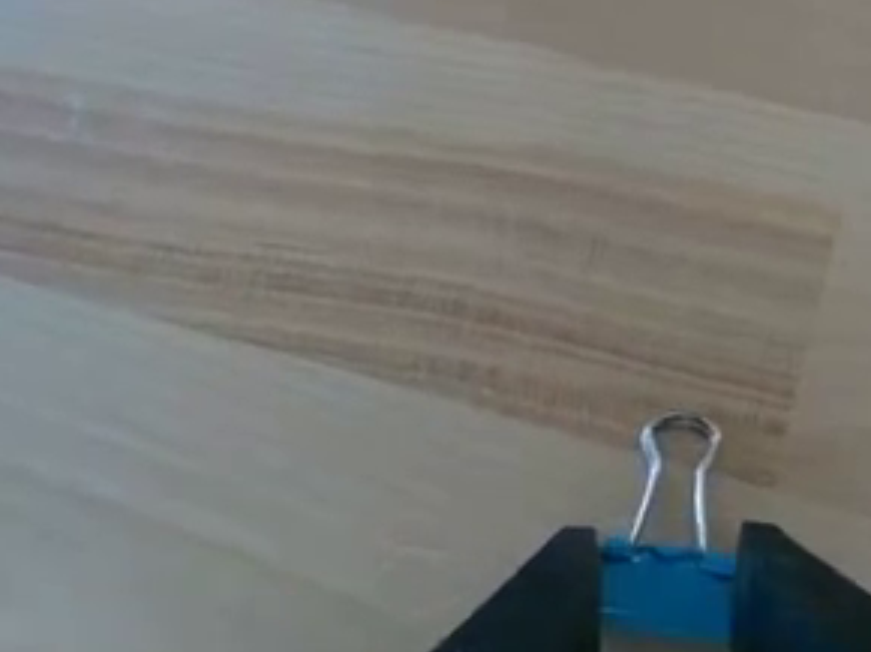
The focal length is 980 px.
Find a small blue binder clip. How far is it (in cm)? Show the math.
Pixel: (665, 581)
Edge pixels: (668, 416), (668, 638)
Apparent size = 638 - 416 = 222 px
True size ~ 2.3 cm
Distance from the camera = focal length * true size / apparent size = 980 * 2.3 / 222 = 10.2 cm
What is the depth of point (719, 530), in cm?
10.3
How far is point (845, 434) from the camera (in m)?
0.10
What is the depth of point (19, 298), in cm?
11.4
